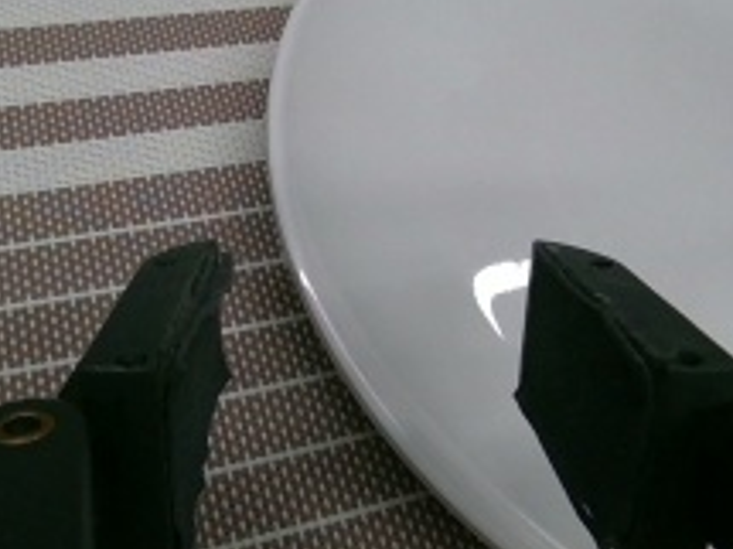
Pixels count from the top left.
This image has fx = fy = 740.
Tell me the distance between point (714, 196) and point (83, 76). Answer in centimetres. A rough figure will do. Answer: ~15 cm
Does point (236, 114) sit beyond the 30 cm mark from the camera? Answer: no
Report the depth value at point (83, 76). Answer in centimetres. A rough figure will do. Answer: ~16 cm
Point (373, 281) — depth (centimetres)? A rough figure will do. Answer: ~14 cm
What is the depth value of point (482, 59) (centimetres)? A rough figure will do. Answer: ~19 cm
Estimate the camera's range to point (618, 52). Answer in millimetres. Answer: ~198 mm
